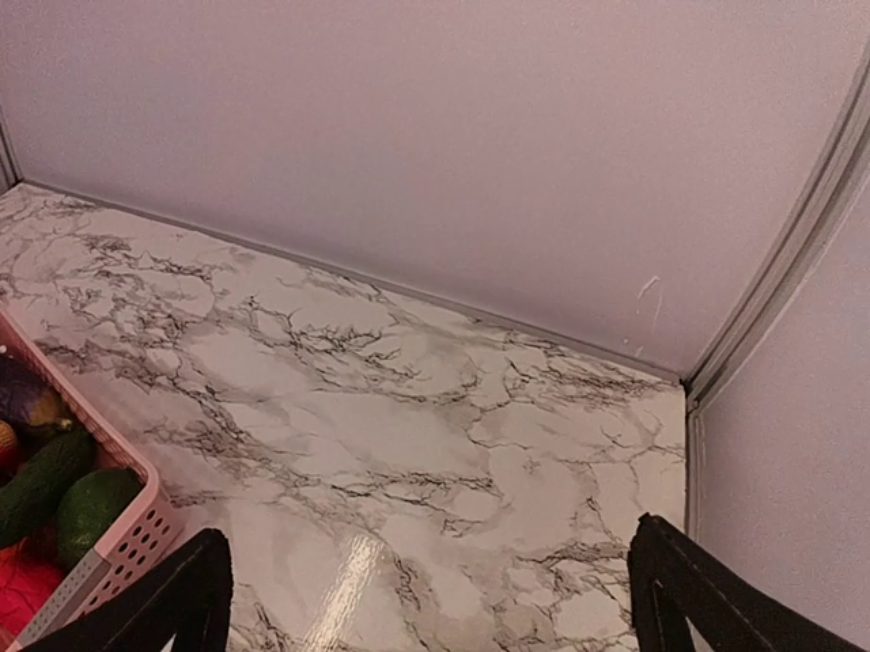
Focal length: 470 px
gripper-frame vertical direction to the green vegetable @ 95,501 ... down
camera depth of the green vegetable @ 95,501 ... 9.2 inches
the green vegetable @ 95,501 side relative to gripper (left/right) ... left
